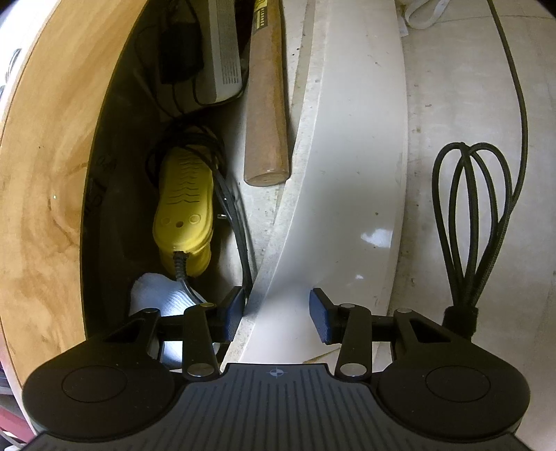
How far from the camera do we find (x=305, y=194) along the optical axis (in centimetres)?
15.2

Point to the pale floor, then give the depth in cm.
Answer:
[462,104], 21.0 cm

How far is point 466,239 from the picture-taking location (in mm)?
216

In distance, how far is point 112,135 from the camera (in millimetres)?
211

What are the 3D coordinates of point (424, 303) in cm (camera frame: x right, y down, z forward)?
(16.8, 7.8, 24.9)

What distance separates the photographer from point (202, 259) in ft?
0.61

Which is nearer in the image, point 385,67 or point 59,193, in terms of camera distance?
point 59,193

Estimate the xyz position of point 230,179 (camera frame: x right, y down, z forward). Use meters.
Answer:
(-0.038, -0.046, 0.212)

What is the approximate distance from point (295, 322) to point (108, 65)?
0.18 meters

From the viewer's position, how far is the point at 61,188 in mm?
78

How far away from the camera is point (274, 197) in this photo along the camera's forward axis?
0.17m

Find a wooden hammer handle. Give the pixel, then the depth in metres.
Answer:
(266, 115), 0.147 metres

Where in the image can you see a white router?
[224,52]

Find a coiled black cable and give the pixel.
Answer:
(469, 215)

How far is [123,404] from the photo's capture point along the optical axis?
0.04 metres

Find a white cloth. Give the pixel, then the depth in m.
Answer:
[156, 295], 0.156 m

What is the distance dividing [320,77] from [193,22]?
145 mm

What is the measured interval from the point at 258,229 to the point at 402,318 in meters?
0.12

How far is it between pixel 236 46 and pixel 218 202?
154 millimetres

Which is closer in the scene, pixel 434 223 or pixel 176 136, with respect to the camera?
pixel 176 136

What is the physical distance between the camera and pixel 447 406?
0.04 metres

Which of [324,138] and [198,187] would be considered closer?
[324,138]

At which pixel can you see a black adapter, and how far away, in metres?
(181, 59), 0.177 metres
